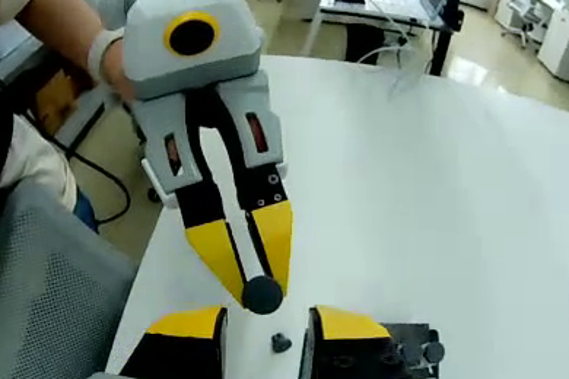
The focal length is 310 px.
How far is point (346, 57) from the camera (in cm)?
202.6
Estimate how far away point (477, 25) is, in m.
3.188
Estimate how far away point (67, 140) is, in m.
1.395
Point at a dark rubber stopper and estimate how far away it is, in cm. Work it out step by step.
Position in the image: (261, 296)
Endpoints: (242, 295), (282, 295)
Apparent size = 282 - 242 = 40 px
Real size ≈ 1.8 cm
Depth = focal length × real size / apparent size = 310 × 1.8 / 40 = 13.9 cm
